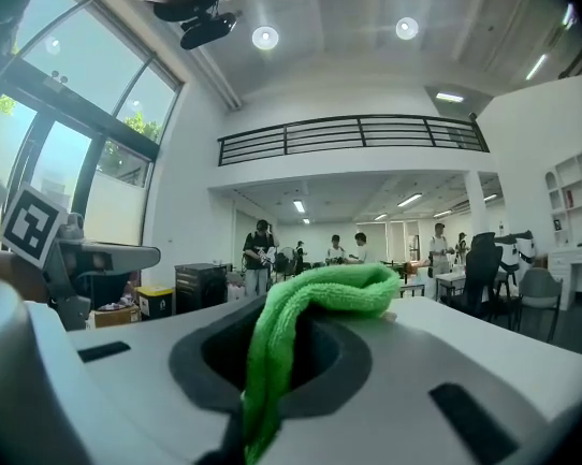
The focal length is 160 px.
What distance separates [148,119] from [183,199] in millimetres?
1541

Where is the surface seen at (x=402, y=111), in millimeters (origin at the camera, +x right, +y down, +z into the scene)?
(2365, -2415, 2507)

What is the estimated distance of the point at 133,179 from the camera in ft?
5.579

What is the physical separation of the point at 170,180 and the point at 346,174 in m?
2.845

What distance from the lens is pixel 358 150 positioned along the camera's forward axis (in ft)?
7.962

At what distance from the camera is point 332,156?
2.503 meters

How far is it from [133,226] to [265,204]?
371.4cm

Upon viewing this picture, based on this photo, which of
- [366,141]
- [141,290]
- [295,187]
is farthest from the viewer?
[295,187]

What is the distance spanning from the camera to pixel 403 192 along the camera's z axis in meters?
3.787

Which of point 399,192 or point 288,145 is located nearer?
point 288,145

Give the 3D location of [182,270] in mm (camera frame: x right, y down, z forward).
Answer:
(-1371, 504, 1784)

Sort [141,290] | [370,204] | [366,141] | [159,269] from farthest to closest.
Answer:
[370,204] > [366,141] > [159,269] > [141,290]

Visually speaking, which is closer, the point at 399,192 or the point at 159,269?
the point at 159,269

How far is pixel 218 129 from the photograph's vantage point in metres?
3.078

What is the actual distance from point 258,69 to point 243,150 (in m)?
2.221

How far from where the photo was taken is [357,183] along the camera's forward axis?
3346mm

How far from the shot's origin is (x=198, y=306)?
1.704m

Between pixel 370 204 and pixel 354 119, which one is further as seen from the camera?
pixel 370 204

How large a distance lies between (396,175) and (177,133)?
4.078 m

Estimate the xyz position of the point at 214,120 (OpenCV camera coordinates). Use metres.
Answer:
(-1.686, -2.506, 2.898)

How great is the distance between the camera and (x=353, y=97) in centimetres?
270.9

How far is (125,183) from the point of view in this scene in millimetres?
1528

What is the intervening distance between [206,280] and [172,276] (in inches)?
33.95
